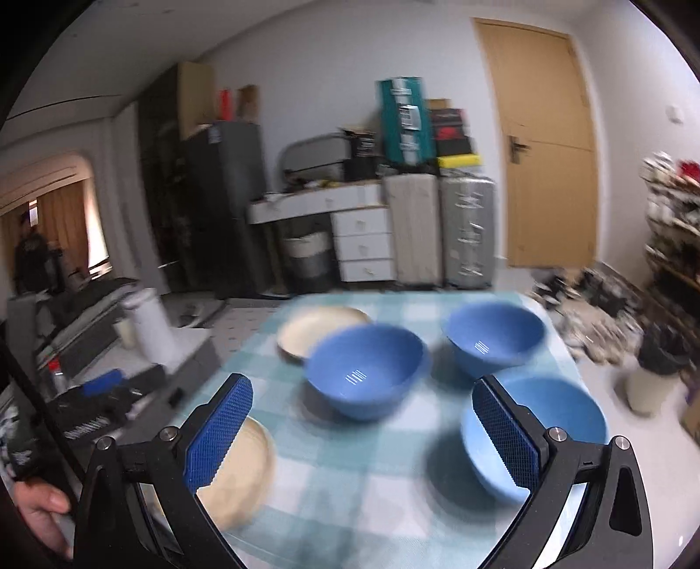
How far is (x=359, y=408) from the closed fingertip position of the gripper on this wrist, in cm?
18.7

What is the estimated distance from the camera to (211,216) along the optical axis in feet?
5.840

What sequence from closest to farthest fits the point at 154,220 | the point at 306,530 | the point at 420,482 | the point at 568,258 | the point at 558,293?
1. the point at 306,530
2. the point at 420,482
3. the point at 558,293
4. the point at 568,258
5. the point at 154,220

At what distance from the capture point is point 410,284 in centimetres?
171.5

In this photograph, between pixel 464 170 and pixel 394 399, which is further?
pixel 464 170

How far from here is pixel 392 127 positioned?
4.379 feet

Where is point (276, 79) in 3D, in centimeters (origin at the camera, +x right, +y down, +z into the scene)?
(-73.5, -191.0, 161.8)

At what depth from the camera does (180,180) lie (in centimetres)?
174.0

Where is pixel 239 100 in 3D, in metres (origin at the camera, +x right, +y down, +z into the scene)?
(-1.095, -1.804, 1.705)

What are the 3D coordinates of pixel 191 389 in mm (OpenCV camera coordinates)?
(-559, 284, 715)

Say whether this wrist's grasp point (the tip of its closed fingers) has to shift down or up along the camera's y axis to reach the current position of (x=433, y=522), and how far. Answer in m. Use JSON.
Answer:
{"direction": "down", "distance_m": 0.193}

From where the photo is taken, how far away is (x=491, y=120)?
1469 millimetres

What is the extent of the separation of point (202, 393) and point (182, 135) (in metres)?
2.276

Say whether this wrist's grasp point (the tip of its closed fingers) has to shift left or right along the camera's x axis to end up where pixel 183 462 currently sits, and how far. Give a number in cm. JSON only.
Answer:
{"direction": "left", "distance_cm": 5.2}

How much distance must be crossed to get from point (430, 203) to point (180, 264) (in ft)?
7.509

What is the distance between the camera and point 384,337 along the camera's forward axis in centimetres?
41.9

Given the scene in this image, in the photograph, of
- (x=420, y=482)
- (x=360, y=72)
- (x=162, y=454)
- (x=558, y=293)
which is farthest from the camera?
(x=360, y=72)

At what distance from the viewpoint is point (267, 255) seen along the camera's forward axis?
2.109 metres

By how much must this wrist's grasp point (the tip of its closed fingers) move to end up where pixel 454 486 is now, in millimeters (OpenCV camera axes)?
(104, 171, 110)

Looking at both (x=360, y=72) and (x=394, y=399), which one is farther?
(x=360, y=72)

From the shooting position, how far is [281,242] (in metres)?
2.006

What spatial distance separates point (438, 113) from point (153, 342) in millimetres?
1880

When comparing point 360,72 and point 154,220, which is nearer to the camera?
point 360,72

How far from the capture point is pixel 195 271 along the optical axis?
6.992ft

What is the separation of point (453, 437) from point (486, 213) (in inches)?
55.57

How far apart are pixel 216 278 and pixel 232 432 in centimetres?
232.6

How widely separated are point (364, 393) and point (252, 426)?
0.576 feet
